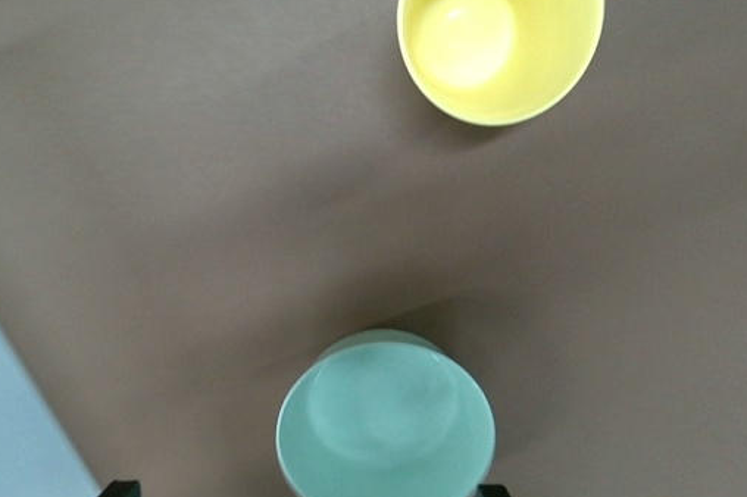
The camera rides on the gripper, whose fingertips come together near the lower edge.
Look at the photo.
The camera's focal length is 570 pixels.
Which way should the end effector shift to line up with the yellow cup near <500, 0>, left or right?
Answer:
The yellow cup near <500, 0>? right.
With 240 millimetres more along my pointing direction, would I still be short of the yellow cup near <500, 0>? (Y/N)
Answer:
N.
